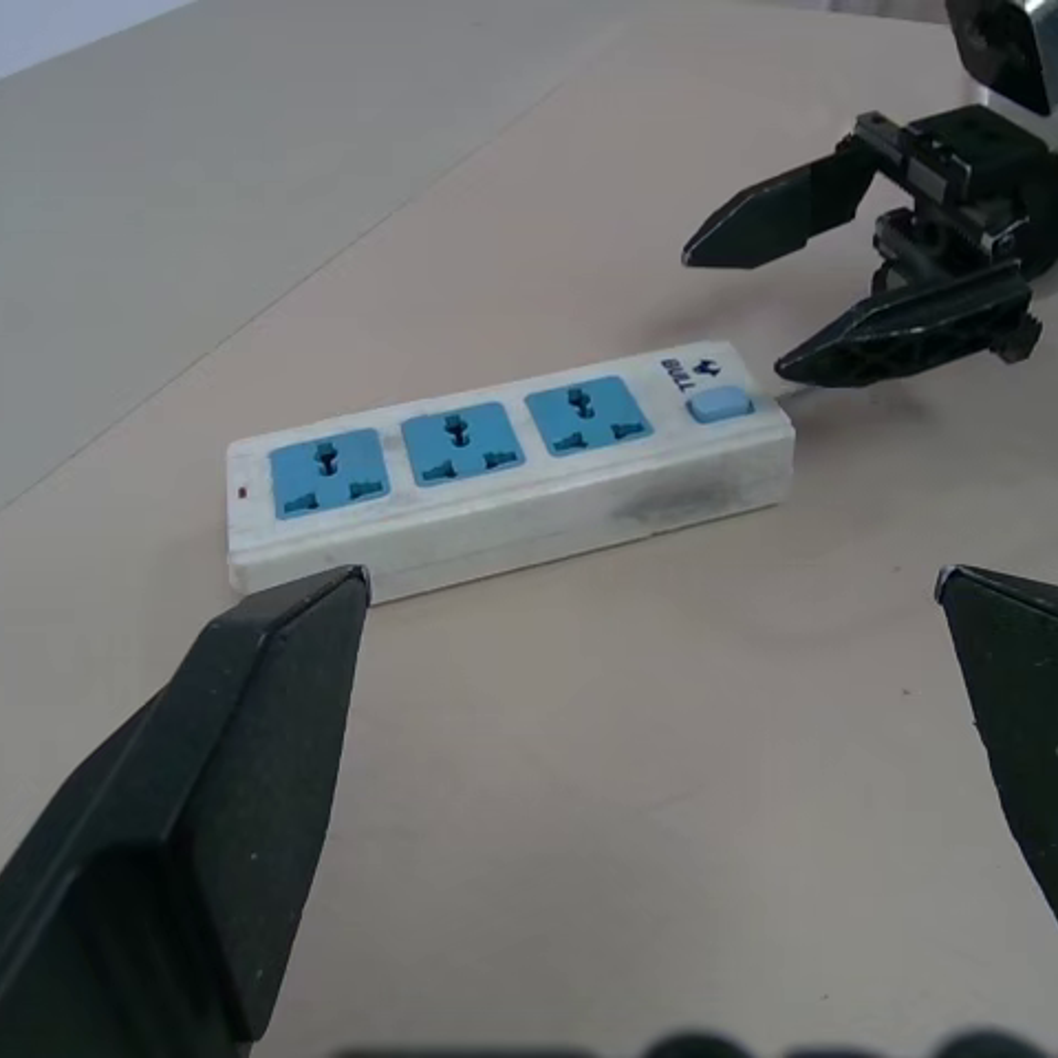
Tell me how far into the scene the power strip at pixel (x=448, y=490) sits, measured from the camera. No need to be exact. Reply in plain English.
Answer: The range from the camera to the power strip at pixel (x=448, y=490) is 0.26 meters.
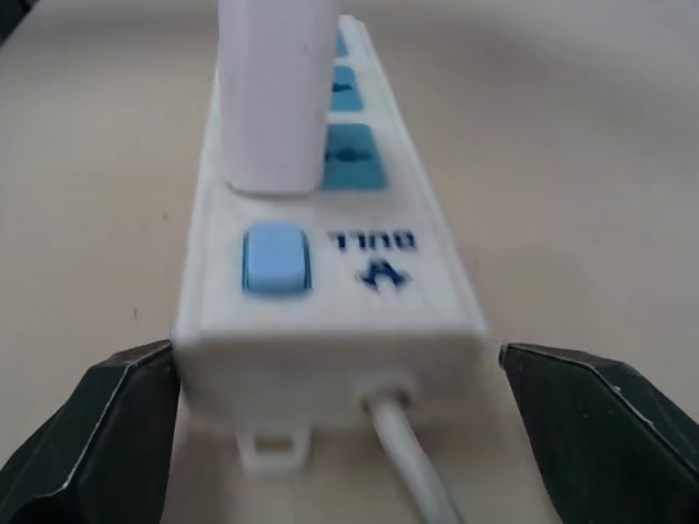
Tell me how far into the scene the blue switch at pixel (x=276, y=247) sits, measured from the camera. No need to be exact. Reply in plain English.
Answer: The range from the camera to the blue switch at pixel (x=276, y=247) is 0.09 meters.
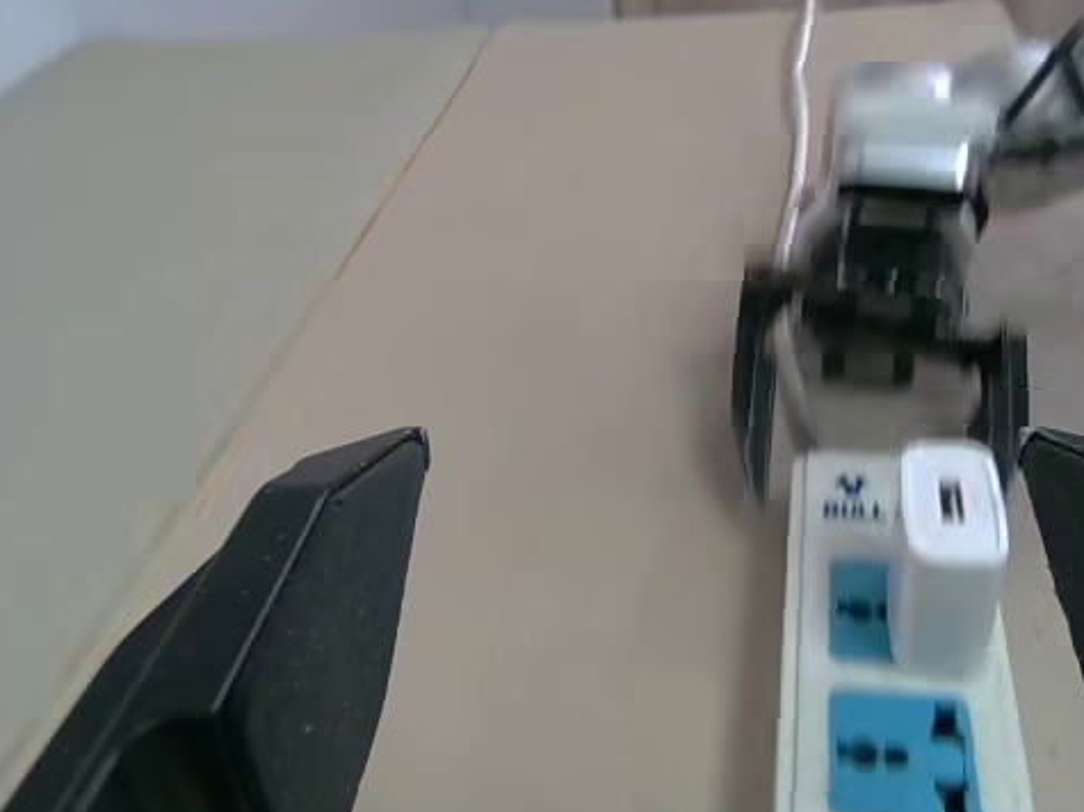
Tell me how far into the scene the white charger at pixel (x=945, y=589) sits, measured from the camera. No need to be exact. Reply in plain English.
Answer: The range from the camera to the white charger at pixel (x=945, y=589) is 0.21 meters.
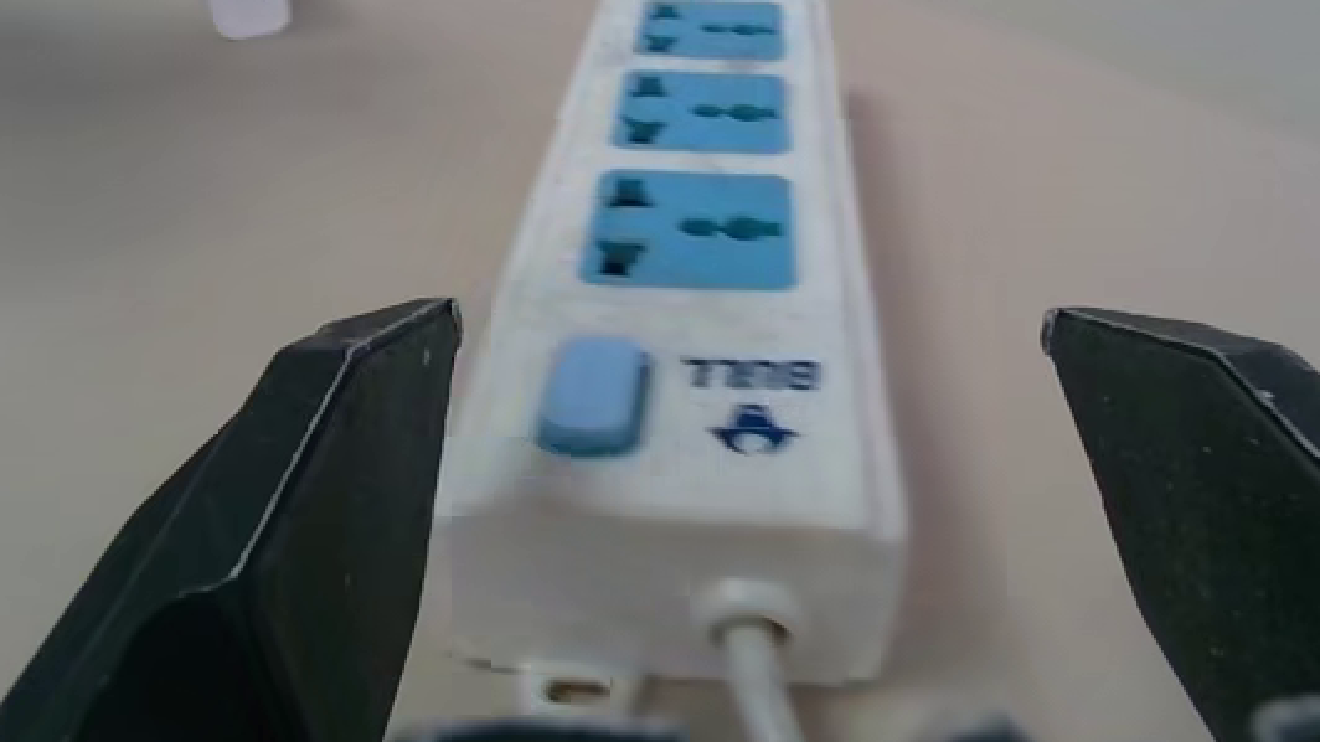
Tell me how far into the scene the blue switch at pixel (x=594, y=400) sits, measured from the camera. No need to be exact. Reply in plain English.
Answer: The range from the camera to the blue switch at pixel (x=594, y=400) is 0.13 meters.
